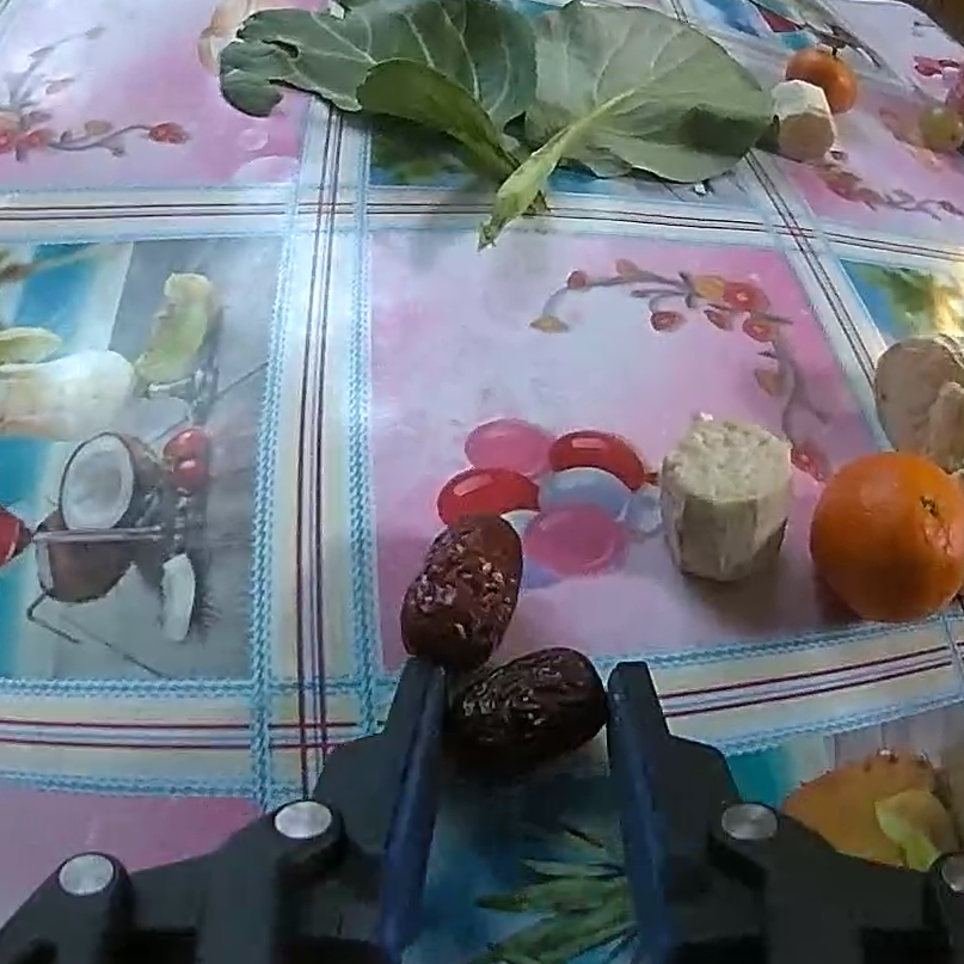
Q1. How far away from the viewer does the wrinkled dried date near column 459, row 608 sit?
a. 11 in b. 7 in c. 5 in
A1. c

